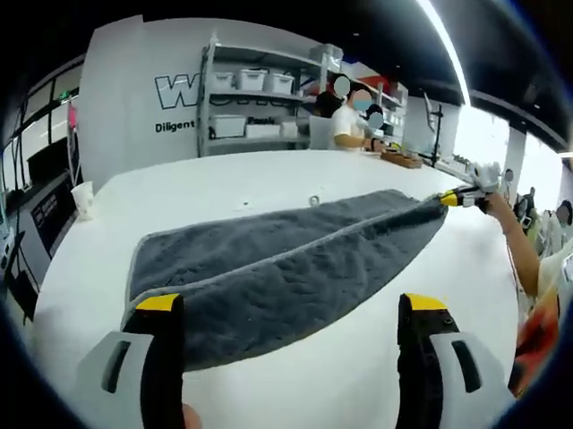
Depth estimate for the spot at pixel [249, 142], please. About 2.110 m from the camera.
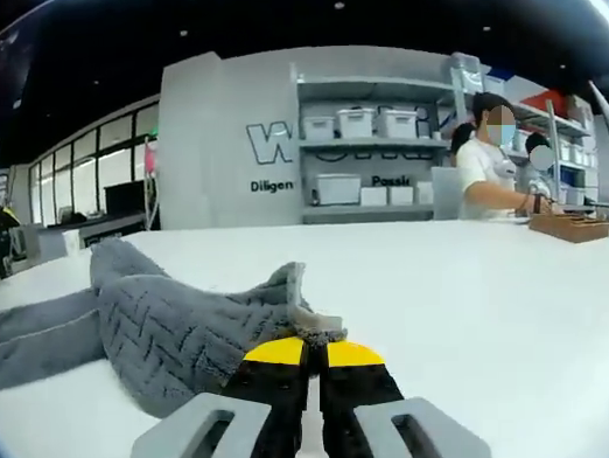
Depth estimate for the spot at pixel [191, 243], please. About 0.716 m from the camera.
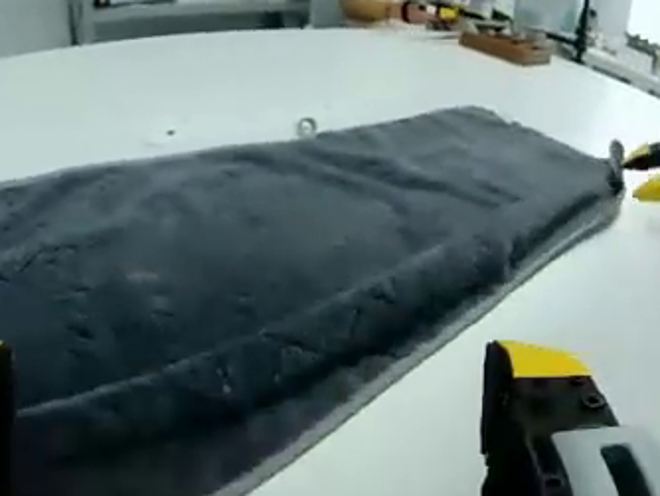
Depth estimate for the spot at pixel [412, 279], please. About 0.251 m from the camera.
